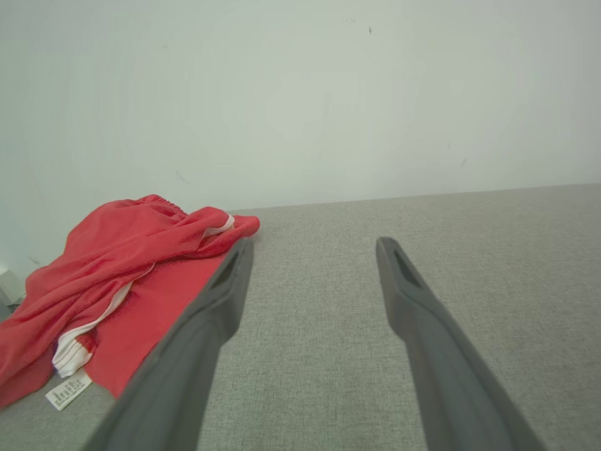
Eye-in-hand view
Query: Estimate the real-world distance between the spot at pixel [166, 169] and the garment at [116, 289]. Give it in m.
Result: roughly 0.454 metres
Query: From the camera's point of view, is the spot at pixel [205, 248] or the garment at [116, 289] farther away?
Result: The spot at pixel [205, 248] is the more distant one.
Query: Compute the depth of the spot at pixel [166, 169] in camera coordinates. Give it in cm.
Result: Roughly 66.6 centimetres.
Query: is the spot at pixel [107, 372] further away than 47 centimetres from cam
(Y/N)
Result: N
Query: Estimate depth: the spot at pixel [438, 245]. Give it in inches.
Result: It's 13.1 inches away.
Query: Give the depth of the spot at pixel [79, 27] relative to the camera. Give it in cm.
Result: I'd estimate 56.5 centimetres.
